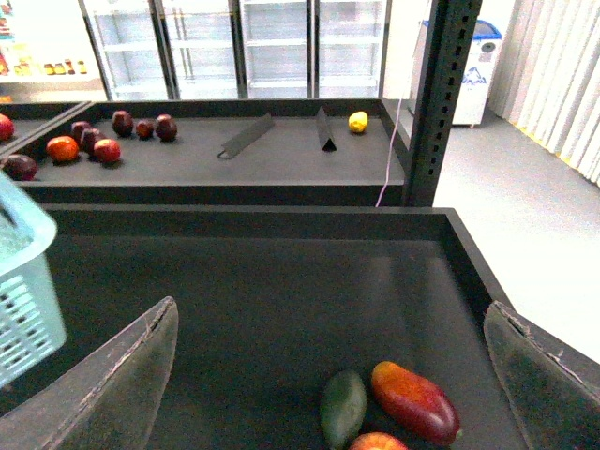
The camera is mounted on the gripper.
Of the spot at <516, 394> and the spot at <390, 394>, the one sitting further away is the spot at <390, 394>.
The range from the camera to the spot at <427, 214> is 79.5 centimetres.
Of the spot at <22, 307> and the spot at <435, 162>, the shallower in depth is the spot at <22, 307>.
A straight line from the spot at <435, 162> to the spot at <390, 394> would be 48.8 centimetres long.
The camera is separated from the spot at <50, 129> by 126.5 centimetres.
